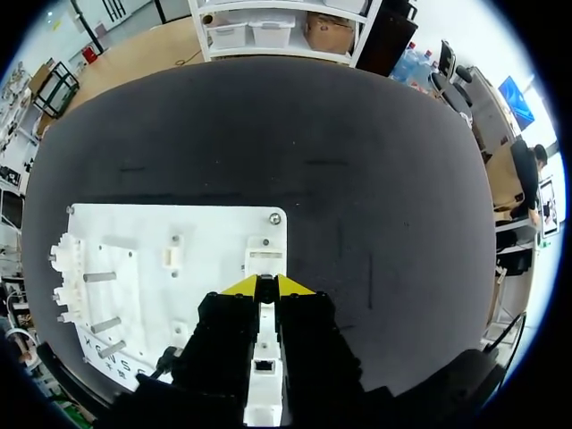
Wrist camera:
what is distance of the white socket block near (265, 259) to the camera I'd estimate 5.0 inches.
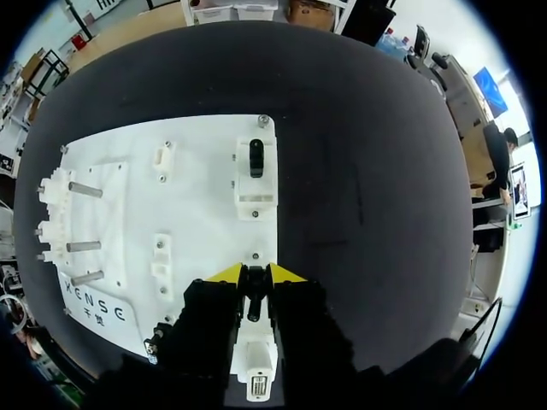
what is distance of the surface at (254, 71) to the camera I'd estimate 6.6 inches.
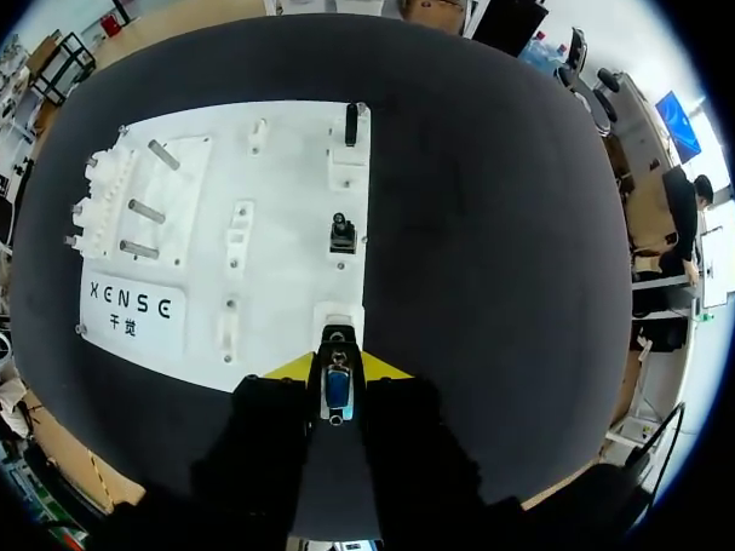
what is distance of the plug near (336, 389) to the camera I'd estimate 3.9 inches.
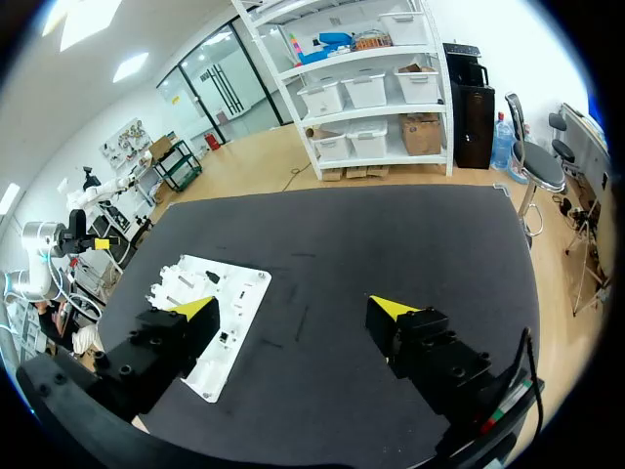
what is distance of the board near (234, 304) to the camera I'd estimate 12.2 inches.
